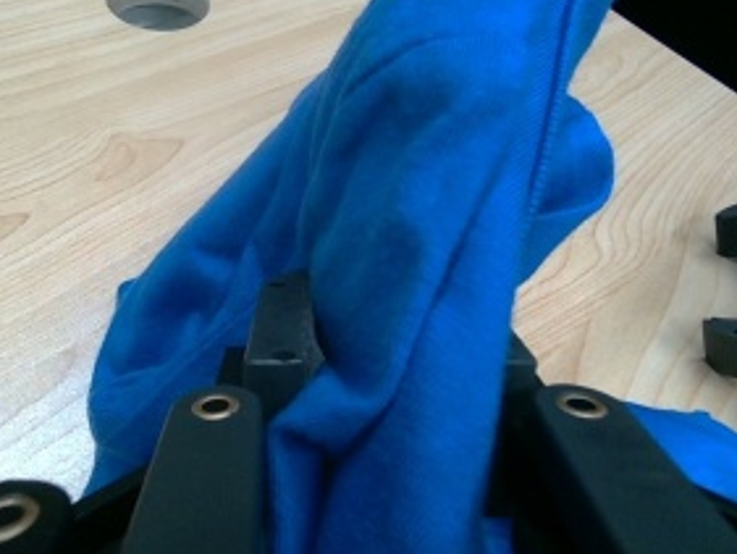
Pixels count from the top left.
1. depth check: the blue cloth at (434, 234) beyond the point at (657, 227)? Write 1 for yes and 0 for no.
0
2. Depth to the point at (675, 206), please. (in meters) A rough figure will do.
0.28 m.
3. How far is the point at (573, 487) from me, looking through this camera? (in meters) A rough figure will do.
0.06 m.
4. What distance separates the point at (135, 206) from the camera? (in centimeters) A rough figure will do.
20 cm.
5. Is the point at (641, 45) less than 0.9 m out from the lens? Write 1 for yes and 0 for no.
1
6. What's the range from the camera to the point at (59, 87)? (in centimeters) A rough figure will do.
23 cm.
